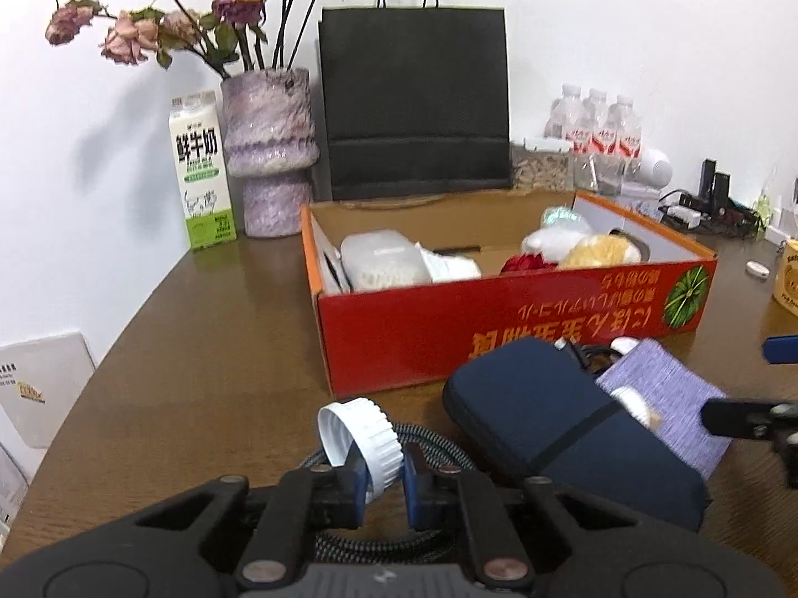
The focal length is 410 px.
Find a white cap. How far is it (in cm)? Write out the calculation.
Pixel: (357, 422)
Endpoints: (341, 403), (383, 491)
Span in pixels = sqrt((383 - 341)**2 + (491 - 403)**2) = 98 px
Actual span ~ 3.5 cm
Depth = focal length * actual span / span in pixels = 410 * 3.5 / 98 = 14.6 cm
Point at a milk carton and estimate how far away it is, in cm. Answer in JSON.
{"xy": [198, 152], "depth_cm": 49.3}
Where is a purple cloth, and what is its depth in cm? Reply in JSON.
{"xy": [673, 392], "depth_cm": 22.5}
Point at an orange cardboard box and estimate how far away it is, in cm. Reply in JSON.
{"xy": [391, 337], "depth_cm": 23.3}
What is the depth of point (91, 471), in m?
0.20
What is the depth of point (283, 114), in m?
0.47
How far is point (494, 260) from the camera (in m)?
0.44
